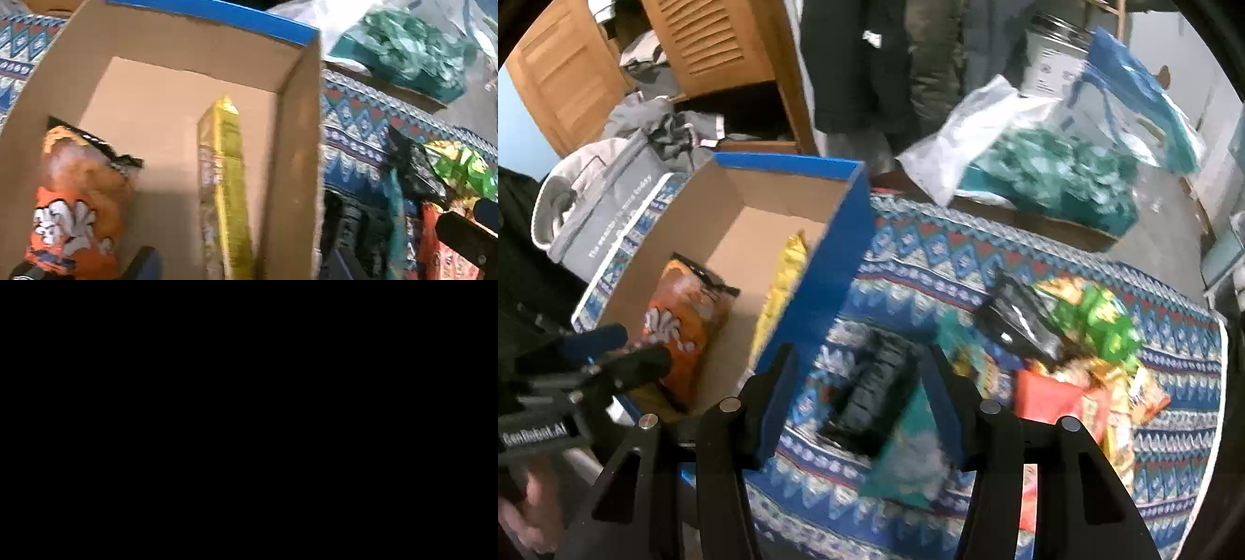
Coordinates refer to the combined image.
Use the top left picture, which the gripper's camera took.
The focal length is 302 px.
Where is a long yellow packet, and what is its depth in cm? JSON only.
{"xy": [228, 214], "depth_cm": 24.5}
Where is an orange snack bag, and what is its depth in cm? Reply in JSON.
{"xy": [73, 219], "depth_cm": 18.6}
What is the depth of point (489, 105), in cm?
118.2
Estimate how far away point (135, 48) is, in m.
0.32
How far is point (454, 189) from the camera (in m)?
0.35
